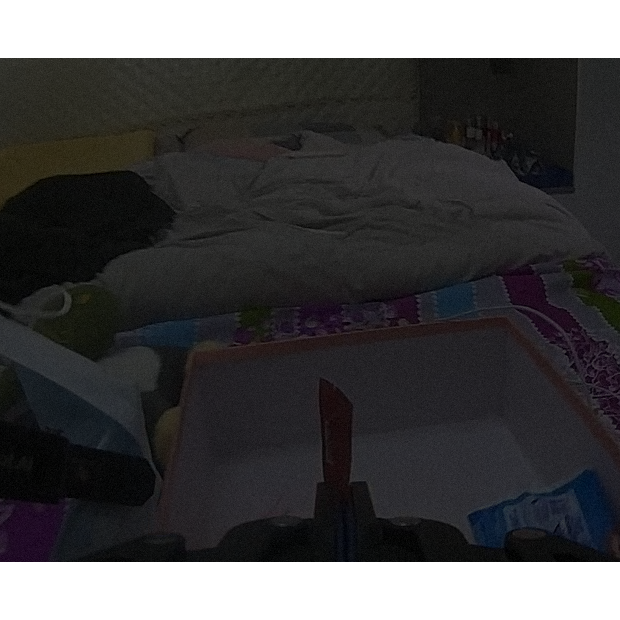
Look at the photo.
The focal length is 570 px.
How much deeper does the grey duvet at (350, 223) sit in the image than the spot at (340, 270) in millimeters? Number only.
190
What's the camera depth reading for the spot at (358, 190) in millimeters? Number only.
1160
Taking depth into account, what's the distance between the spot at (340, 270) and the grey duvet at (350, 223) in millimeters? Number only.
215
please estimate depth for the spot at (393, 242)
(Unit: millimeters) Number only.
902
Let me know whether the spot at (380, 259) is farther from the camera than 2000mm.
no
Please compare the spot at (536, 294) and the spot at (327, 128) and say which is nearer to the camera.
spot at (536, 294)
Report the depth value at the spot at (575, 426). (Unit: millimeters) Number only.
399
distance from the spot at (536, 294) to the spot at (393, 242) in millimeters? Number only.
239
